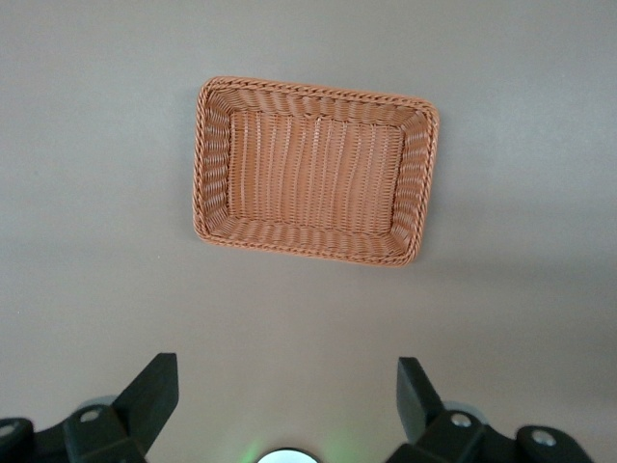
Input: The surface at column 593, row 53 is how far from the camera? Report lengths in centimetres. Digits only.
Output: 54.6
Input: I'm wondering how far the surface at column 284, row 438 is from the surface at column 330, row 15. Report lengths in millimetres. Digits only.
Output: 734
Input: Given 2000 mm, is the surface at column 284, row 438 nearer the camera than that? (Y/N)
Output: Y.
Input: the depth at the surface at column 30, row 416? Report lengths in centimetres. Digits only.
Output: 72.6
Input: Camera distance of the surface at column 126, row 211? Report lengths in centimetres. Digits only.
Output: 63.2
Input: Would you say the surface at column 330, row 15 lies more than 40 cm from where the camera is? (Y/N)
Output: Y.
